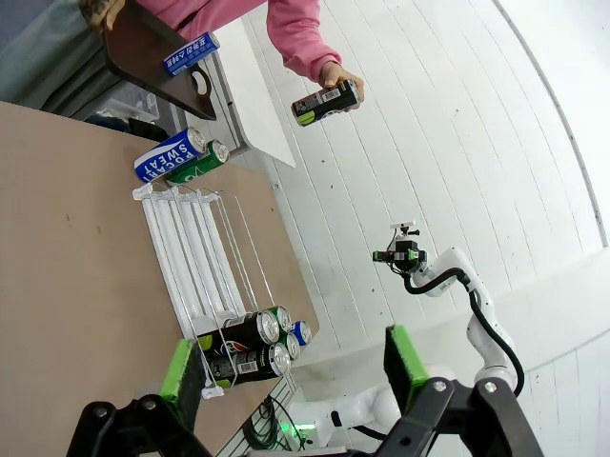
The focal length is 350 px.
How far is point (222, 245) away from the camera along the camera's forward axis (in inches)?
30.43

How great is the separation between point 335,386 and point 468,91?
2.119 meters

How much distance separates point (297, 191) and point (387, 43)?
1152 mm

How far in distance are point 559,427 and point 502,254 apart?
4.576 ft

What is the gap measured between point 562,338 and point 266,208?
6.535 ft

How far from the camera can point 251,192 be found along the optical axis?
102.8 cm

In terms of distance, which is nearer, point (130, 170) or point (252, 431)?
point (130, 170)

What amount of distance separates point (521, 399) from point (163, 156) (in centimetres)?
242.3

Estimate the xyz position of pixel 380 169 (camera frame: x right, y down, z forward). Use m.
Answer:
(0.463, -0.384, 2.048)

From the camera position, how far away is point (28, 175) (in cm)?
34.1

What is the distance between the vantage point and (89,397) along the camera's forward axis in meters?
0.331

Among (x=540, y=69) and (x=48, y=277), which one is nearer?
(x=48, y=277)

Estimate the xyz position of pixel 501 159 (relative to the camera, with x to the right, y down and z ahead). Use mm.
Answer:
(1207, -450, 1850)

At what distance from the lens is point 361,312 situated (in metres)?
2.119

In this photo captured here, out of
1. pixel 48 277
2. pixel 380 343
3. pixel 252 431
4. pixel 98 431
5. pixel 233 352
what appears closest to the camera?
pixel 98 431

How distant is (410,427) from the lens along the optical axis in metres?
0.080

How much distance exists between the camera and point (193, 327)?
1.859 ft

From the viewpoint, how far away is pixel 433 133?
1.956 m

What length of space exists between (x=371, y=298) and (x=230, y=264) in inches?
58.31

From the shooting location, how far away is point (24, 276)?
12.00 inches

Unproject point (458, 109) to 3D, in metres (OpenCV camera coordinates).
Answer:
(0.955, -0.762, 1.904)

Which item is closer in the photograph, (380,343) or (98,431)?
(98,431)

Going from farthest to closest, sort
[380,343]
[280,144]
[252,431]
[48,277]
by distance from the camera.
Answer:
[380,343] → [280,144] → [252,431] → [48,277]
